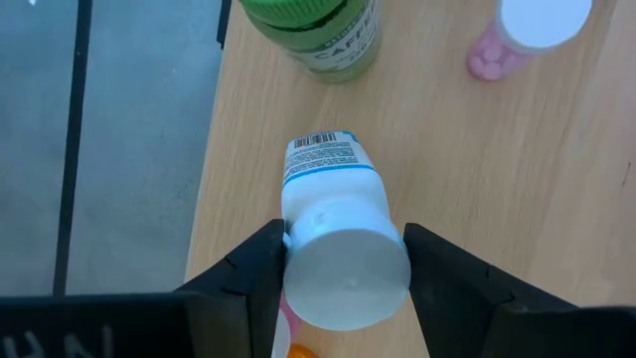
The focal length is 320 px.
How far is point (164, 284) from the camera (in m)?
1.30
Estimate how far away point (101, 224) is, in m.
1.35
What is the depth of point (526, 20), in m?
0.10
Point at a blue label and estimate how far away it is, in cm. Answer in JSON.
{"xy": [324, 156], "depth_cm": 12.6}
